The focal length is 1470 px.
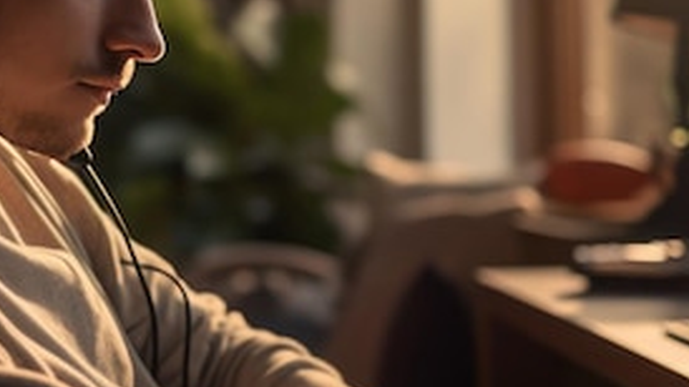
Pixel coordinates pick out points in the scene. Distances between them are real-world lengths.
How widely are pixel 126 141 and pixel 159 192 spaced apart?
19cm

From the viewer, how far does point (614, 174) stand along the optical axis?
6.87 ft

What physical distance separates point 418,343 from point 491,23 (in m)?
1.53

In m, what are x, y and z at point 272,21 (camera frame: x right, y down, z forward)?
(-0.16, -0.39, 3.36)

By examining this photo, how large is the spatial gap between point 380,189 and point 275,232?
0.70 metres

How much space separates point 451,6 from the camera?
3513mm

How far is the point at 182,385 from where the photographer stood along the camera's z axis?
1188mm

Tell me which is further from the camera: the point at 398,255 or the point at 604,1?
the point at 604,1

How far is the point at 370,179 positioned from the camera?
2821 millimetres

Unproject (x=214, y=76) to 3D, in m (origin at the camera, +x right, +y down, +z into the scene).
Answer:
(-0.29, -0.27, 3.33)

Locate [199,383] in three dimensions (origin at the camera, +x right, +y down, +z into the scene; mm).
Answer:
(-117, 154, 1194)

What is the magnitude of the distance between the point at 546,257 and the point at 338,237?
1.44 m

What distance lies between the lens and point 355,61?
3.70 metres

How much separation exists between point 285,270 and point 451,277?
71cm

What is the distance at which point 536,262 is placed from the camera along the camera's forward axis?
6.44 feet

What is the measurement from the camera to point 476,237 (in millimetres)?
2124

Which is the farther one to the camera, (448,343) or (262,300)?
(262,300)

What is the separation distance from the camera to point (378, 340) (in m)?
2.09

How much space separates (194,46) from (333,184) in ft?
1.49

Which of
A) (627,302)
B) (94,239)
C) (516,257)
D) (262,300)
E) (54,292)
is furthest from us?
(262,300)

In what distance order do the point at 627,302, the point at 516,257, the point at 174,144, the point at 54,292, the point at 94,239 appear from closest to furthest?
the point at 54,292, the point at 94,239, the point at 627,302, the point at 516,257, the point at 174,144

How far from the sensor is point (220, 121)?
3.41 metres

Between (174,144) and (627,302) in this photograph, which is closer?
(627,302)
